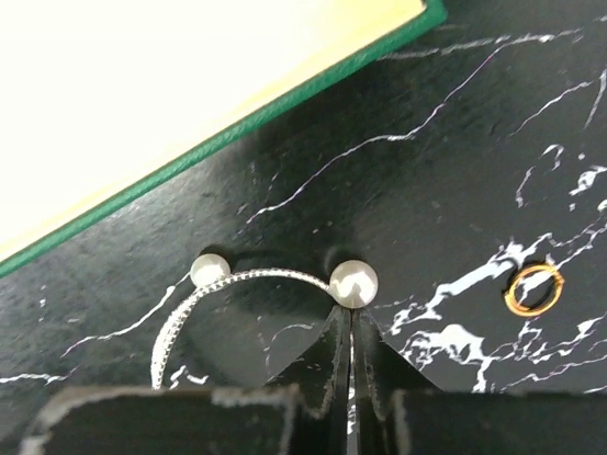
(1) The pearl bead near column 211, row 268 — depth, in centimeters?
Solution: Around 13 centimeters.
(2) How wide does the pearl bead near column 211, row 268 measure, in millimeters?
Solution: I'd estimate 13 millimeters.
